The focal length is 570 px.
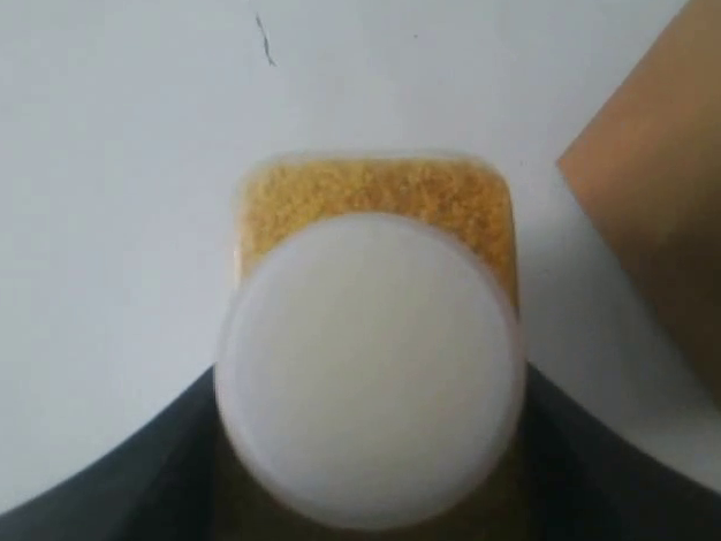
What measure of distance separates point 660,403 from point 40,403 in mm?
261

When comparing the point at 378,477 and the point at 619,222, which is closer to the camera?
the point at 378,477

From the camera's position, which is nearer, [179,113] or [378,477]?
[378,477]

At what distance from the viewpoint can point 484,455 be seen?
72 mm

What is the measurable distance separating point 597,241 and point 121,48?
0.252m

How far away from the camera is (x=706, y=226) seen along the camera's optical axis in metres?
0.165

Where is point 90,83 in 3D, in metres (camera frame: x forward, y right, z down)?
(0.288, -0.138, -0.096)

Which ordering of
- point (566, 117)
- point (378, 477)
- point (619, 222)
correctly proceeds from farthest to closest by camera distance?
point (566, 117), point (619, 222), point (378, 477)

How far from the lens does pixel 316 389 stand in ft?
0.242

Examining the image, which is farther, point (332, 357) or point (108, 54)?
point (108, 54)

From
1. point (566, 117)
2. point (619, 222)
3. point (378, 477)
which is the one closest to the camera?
point (378, 477)

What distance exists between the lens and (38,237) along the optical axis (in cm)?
27.2

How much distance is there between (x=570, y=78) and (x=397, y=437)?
0.242 m

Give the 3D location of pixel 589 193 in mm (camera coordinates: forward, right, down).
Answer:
(234, 94, -32)

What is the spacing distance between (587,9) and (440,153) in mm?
102

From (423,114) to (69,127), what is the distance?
176 millimetres

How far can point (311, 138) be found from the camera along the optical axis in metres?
0.271

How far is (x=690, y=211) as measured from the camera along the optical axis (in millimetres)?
170

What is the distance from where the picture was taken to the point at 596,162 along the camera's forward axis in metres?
0.222

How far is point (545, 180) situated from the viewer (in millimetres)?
257

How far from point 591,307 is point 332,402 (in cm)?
19.8

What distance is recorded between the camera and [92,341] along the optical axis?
10.18 inches

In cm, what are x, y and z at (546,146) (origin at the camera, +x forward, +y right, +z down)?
(26.0, 8.6, -5.7)
